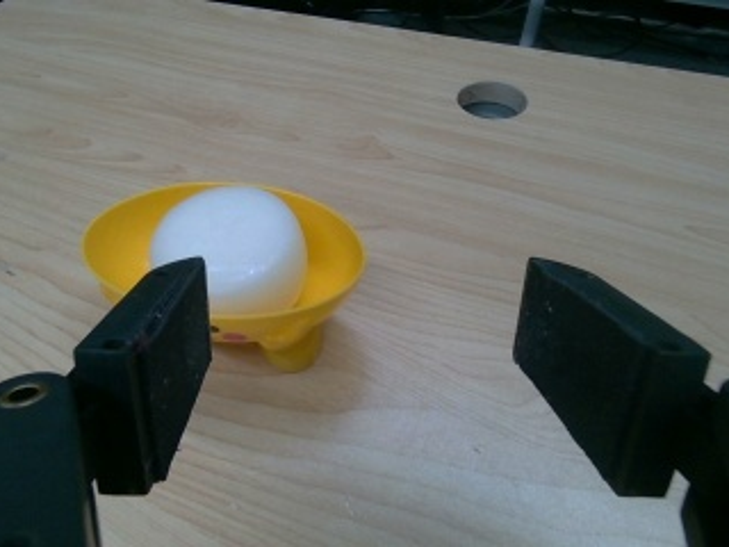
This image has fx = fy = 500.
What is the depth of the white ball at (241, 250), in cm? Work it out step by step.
Real size ~ 6.4 cm
Edges: (151, 250), (306, 250)
Size in pixels = 306 - 151 = 155 px
Distance from the camera = focal length * real size / size in pixels = 500 * 6.4 / 155 = 20.6 cm
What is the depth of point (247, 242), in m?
0.201
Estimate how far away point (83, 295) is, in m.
0.271
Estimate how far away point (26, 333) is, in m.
0.257
